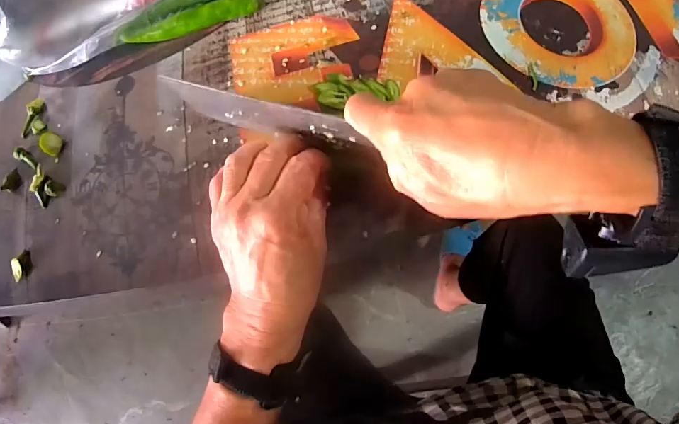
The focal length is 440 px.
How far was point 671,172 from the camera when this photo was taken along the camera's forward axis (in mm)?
144

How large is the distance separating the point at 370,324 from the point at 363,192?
2.456 ft

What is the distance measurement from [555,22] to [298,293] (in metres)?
0.31

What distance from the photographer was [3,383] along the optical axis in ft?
3.50

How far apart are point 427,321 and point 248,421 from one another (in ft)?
2.51

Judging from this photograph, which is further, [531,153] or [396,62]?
[396,62]

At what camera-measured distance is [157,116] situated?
353 mm

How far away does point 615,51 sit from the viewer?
30.8 cm

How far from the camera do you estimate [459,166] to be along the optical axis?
18.6 centimetres

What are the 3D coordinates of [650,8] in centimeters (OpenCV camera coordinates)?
(30.8, -18.8, 31.2)

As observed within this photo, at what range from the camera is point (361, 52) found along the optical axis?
340 millimetres

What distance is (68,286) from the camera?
32.2 cm

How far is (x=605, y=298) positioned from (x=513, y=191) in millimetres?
969

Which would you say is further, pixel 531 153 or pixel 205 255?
pixel 205 255

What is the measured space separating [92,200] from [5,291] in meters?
0.14

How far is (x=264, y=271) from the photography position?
258 mm

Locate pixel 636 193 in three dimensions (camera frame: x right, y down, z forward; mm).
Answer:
(124, -3, 152)

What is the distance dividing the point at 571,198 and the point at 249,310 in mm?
198

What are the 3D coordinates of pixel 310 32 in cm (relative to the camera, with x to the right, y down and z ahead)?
(-2.6, -15.4, 35.3)

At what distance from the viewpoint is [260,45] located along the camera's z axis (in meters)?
0.36
